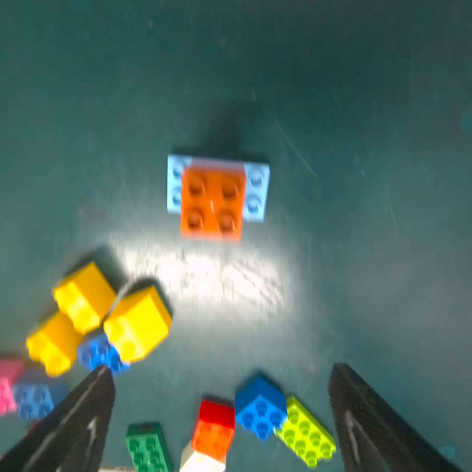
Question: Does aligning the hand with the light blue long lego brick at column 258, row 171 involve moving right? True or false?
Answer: true

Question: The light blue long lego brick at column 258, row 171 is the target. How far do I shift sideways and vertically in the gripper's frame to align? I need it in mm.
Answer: right by 28 millimeters and up by 46 millimeters

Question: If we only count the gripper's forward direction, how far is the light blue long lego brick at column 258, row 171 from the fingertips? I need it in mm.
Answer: 104 millimeters

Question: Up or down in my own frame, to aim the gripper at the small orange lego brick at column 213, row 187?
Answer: up

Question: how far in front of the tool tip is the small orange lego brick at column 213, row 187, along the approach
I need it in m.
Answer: 0.071 meters

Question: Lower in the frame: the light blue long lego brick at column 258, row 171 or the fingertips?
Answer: the fingertips

